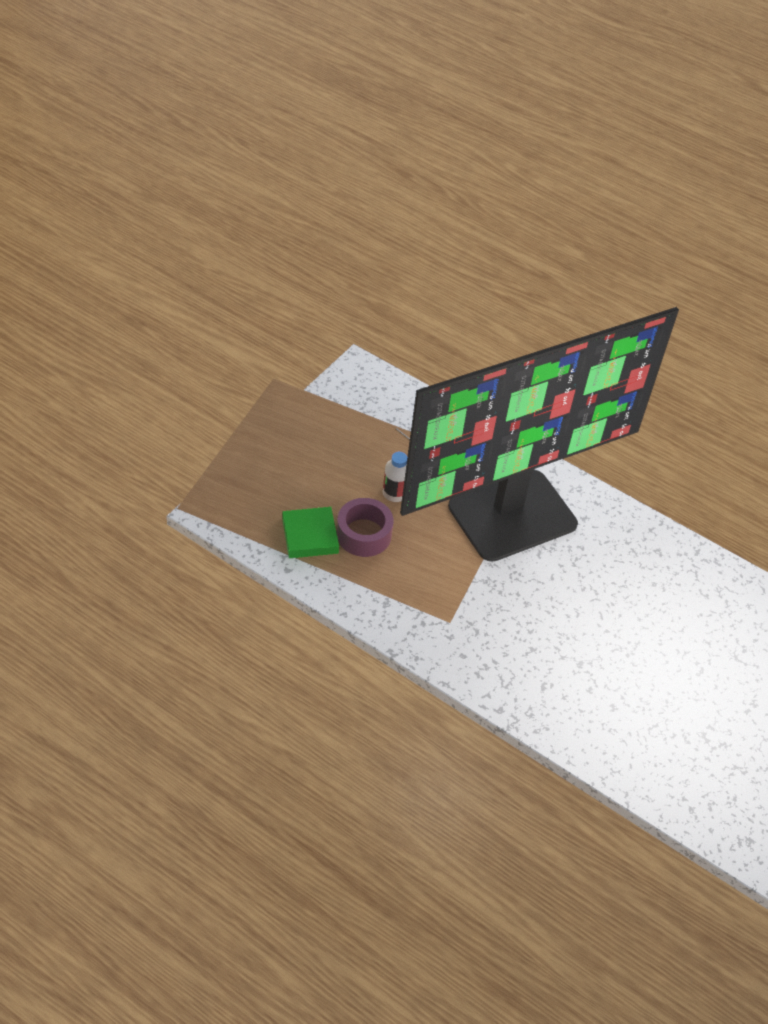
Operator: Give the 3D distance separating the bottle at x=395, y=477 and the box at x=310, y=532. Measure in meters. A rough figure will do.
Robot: 0.2 metres
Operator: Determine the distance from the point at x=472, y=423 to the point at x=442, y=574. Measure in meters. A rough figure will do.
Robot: 0.3 metres
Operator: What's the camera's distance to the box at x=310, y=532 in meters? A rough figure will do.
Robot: 2.5 metres
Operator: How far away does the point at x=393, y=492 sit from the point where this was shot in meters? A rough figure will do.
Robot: 2.6 metres
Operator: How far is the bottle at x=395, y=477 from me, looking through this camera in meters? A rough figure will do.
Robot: 2.5 metres
